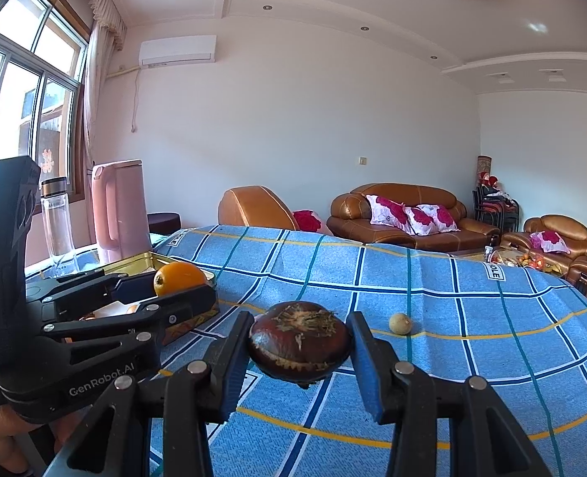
farther of point x=340, y=166 and point x=243, y=90: point x=340, y=166
point x=338, y=76 z-depth: 2.52 m
true distance point x=190, y=376 to point x=111, y=235: 0.48 m
measured distance point x=338, y=76 to point x=243, y=90: 1.11 m
foreground pick, point x=453, y=92 vs point x=111, y=235: point x=111, y=235
range to point x=190, y=376: 0.07 m
Euclidean point x=415, y=361–point x=453, y=92: 4.46 m
